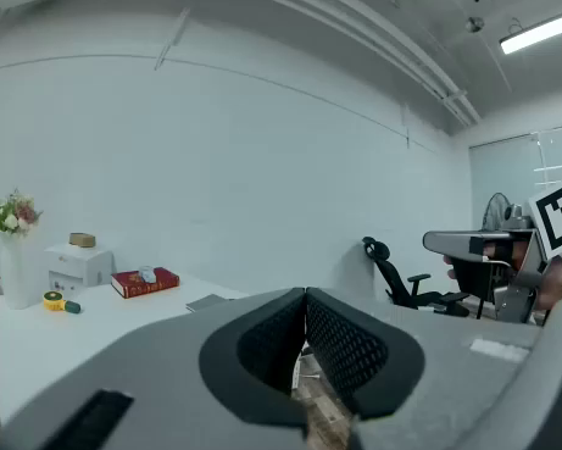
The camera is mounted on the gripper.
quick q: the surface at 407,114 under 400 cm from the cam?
Yes.
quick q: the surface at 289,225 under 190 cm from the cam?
Yes.
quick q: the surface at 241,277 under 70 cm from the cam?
No.
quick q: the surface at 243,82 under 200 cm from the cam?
Yes.
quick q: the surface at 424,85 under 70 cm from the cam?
No.
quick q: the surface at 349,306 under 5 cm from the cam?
No.
